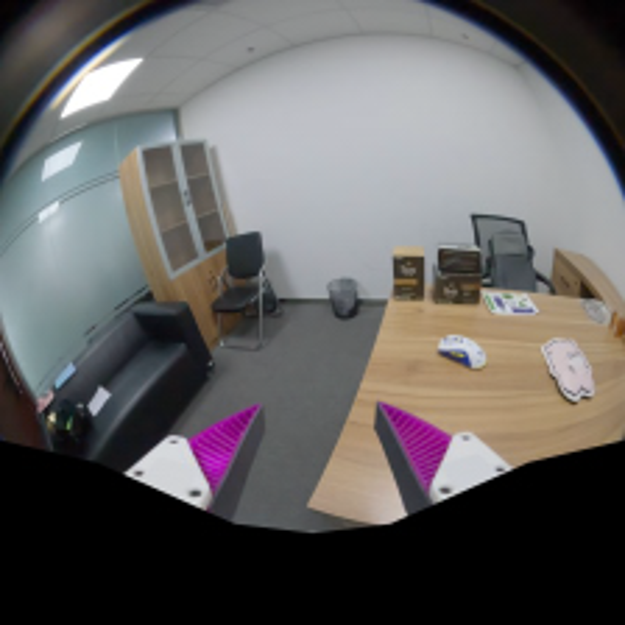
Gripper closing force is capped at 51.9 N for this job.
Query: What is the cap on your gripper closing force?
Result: Your gripper closing force is capped at 51.9 N.
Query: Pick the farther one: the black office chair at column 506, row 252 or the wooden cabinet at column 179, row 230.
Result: the wooden cabinet
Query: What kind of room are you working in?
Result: An office
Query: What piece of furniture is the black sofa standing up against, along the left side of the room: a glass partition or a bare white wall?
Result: The black sofa is next to the glass partition.
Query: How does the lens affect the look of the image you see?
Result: The wide fisheye lens curves the scene and leaves dark areas around the edges.
